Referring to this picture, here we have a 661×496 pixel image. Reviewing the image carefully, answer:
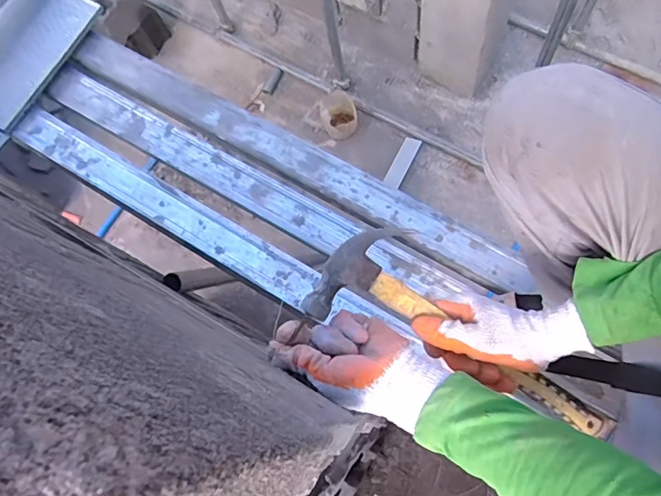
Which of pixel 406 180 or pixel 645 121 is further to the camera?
pixel 406 180

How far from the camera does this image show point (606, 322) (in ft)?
1.38

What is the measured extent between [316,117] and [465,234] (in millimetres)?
1684

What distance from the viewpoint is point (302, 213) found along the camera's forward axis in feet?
2.89

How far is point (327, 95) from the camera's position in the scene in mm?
2315

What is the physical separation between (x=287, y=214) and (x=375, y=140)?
1.50 m

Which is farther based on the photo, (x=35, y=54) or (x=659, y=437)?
(x=35, y=54)

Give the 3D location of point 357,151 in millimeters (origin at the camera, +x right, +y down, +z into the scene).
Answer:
(135, -463, 2326)

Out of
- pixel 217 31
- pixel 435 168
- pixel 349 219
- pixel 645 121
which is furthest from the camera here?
pixel 217 31

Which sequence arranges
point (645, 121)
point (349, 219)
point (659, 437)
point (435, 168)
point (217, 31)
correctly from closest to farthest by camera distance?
point (645, 121) → point (659, 437) → point (349, 219) → point (435, 168) → point (217, 31)

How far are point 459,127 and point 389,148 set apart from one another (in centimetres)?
34.8

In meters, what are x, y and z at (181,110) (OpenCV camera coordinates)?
(-0.287, -0.269, 0.976)

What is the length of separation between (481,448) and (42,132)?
97.9cm

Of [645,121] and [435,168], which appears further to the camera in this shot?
[435,168]

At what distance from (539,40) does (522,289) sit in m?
1.98

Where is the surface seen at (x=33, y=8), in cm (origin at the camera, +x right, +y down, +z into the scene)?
(-58.6, -47.6, 102.4)

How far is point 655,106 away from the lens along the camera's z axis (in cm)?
38.0

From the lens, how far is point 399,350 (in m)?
0.44

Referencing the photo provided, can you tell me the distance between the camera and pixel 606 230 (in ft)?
1.37

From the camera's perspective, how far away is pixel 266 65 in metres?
2.44

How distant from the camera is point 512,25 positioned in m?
2.28

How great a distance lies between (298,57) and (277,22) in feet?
0.82

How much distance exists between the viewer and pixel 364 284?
0.48 meters
